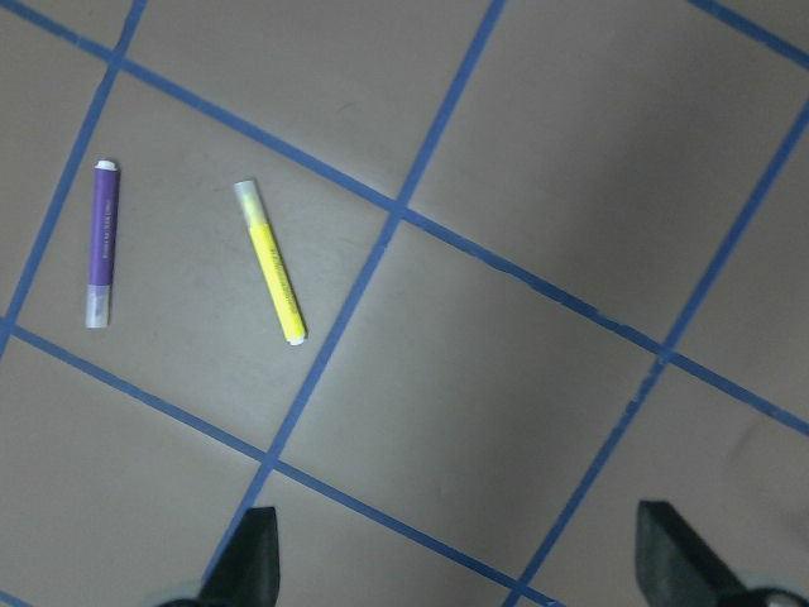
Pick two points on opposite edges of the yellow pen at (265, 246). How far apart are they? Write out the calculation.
True size ≈ 13.4 cm
Opposite edges: (243, 181), (299, 343)
Size in the image = √((299 - 243)² + (343 - 181)²) = 171 px
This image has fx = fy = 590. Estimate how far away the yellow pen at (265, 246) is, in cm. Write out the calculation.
Depth = focal length × true size / size in the image = 590 × 13.4 / 171 = 46.2 cm
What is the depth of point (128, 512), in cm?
51.3
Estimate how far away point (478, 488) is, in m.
0.498
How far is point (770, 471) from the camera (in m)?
0.486
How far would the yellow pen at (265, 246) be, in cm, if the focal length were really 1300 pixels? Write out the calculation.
Depth = focal length × true size / size in the image = 1300 × 13.4 / 171 = 101.9 cm
